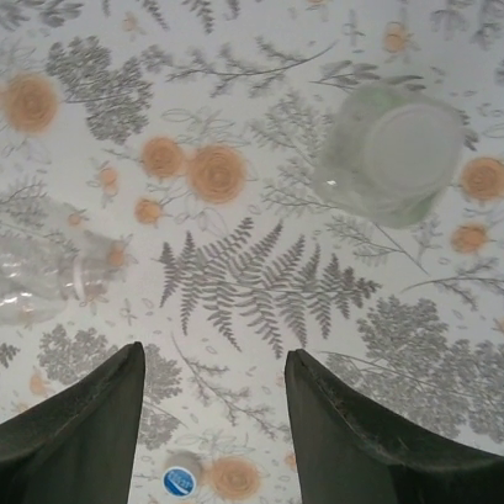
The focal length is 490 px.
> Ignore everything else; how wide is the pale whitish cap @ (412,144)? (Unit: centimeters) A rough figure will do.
I'd say 3 cm.
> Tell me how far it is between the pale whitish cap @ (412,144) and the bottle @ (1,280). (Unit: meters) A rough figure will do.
They're about 0.33 m apart.
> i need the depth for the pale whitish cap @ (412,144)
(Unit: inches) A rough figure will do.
Maybe 7 in.
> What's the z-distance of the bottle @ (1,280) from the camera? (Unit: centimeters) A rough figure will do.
It's about 39 cm away.
